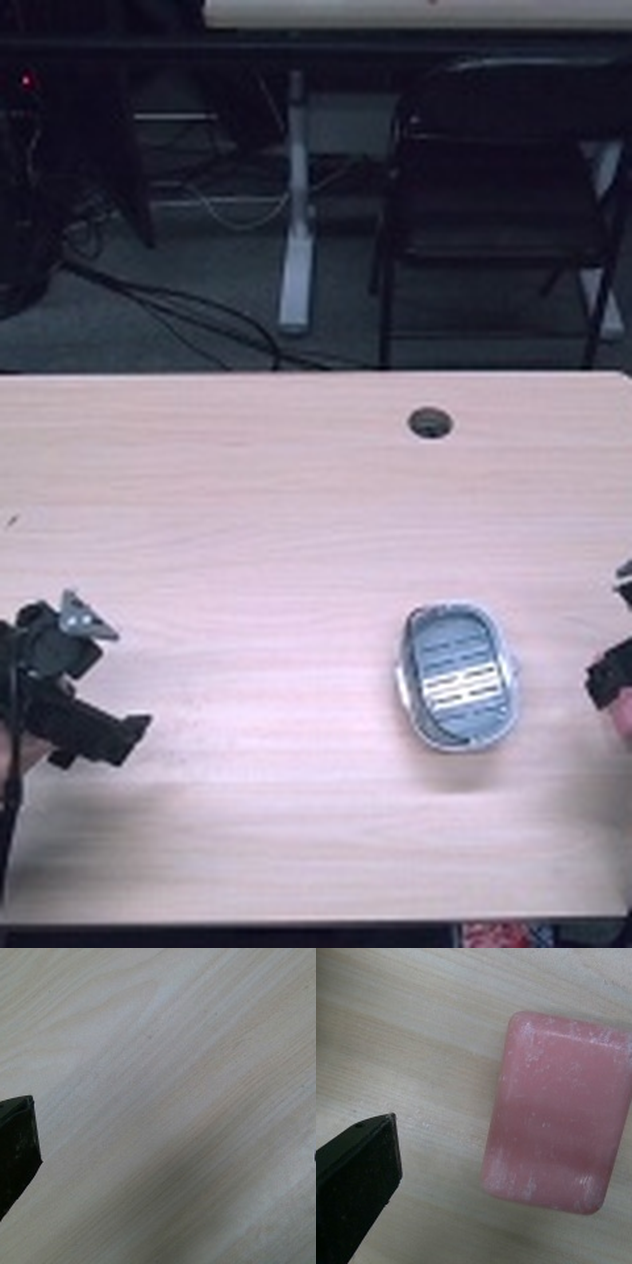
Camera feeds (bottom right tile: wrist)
Prompt: 9 centimetres wide hole, the pink soap bar @ 561,1119 pass or not
Answer yes or no.
Response: yes

Prompt: What's the biggest dimension of the pink soap bar @ 561,1119?
Response: The longest visible dimension of the pink soap bar @ 561,1119 is 7 centimetres.

